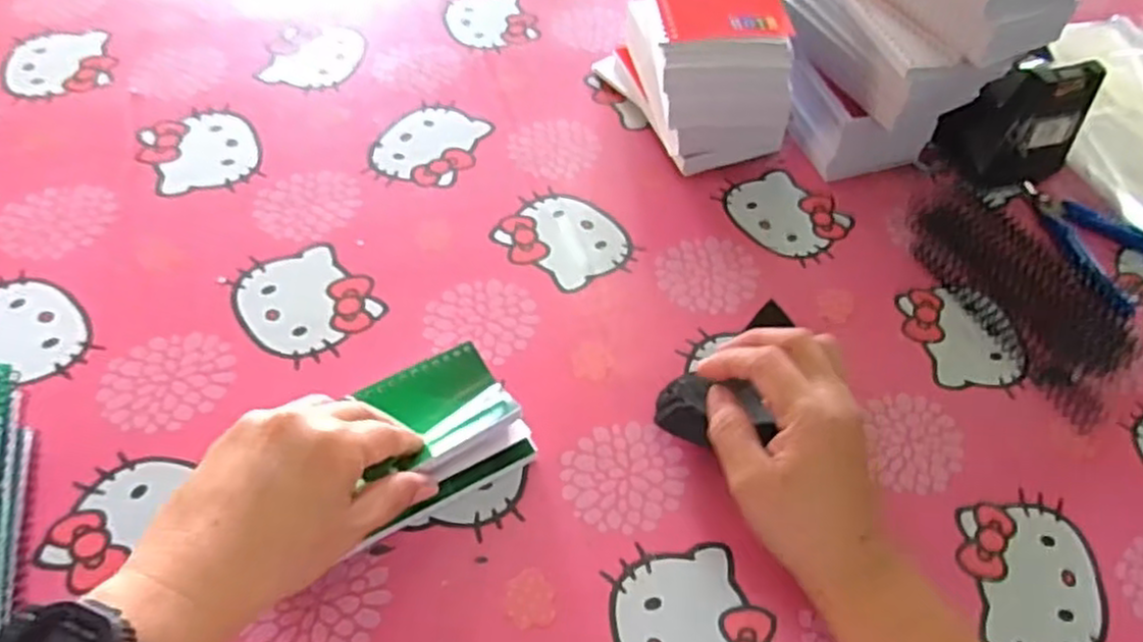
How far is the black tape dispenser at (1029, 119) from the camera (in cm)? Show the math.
Opposite edges: (955, 171), (1104, 66)
Actual size ≈ 13.3 cm
Size in the image = sqrt((1104 - 955)^2 + (171 - 66)^2) = 182 px
Focal length ≈ 760 px
Depth = focal length * actual size / size in the image = 760 * 13.3 / 182 = 55.5 cm
